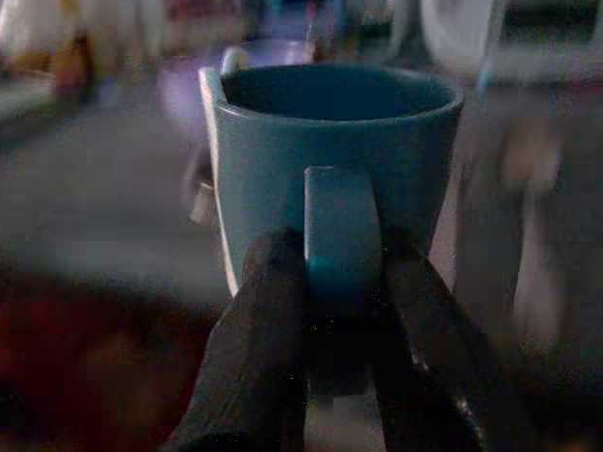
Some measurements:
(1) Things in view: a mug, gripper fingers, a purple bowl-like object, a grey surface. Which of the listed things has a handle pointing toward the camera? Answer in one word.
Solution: Mug
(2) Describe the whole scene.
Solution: A blue mug fills the middle of a dim photo, its handle facing the camera between two dark gripper fingers. Behind it is a blurry grey surface with a purple bowl-like object and other clutter. A dark red area shows at the lower left.
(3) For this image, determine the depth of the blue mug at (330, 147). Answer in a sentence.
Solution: I'd say 0.084 meters.
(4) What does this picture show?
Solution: A dark gripper is at the handle of a blue mug, with a blurry, cluttered surface behind it.
